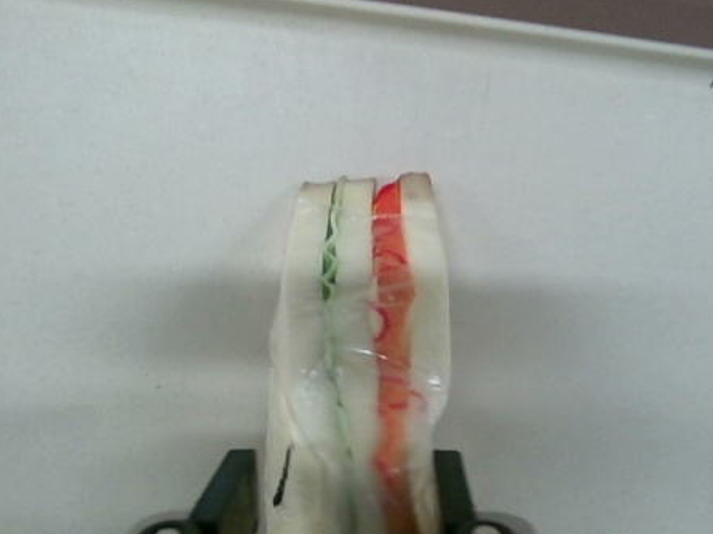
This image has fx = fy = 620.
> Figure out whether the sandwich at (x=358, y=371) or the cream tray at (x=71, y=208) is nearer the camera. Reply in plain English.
The sandwich is nearer.
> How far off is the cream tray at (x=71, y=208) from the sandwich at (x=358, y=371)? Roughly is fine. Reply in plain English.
About 12 centimeters.
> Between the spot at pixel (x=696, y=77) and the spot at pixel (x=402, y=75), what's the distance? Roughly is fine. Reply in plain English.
About 11 centimeters.
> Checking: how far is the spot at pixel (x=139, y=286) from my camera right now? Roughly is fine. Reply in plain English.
Its depth is about 22 centimeters.
